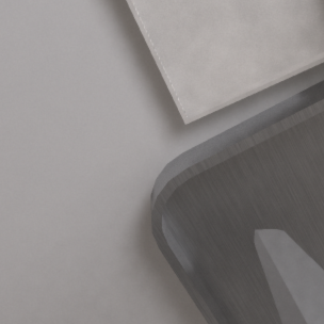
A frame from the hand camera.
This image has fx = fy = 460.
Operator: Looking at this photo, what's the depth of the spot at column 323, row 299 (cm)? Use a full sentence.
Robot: Looking through the camera, the spot at column 323, row 299 is about 9.1 cm away.
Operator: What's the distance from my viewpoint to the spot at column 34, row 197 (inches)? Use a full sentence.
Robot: In this image, the depth of the spot at column 34, row 197 is roughly 14.5 in.
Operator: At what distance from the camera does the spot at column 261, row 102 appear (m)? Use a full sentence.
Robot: The spot at column 261, row 102 has a depth from the camera of 0.343 m.
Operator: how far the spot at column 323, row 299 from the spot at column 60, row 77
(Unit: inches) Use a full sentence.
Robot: The distance of the spot at column 323, row 299 from the spot at column 60, row 77 is about 10.9 in.
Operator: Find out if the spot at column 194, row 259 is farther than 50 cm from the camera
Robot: No
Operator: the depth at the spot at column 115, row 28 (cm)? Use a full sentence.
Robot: The spot at column 115, row 28 sits 31.7 cm from the camera.
